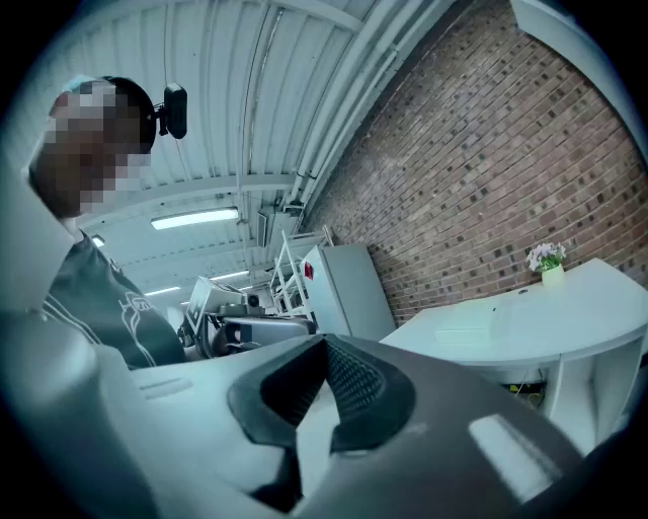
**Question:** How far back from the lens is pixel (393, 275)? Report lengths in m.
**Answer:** Maybe 1.348 meters.

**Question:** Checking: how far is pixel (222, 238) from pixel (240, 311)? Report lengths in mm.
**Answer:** My estimate is 3589 millimeters.

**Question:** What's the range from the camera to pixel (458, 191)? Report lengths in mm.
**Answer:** I'd say 731 millimeters.

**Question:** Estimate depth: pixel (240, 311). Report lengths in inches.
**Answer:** Pixel (240, 311) sits about 7.4 inches away.

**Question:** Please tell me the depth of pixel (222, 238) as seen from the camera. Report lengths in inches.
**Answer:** Looks like 119.7 inches.

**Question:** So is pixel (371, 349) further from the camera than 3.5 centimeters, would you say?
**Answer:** yes

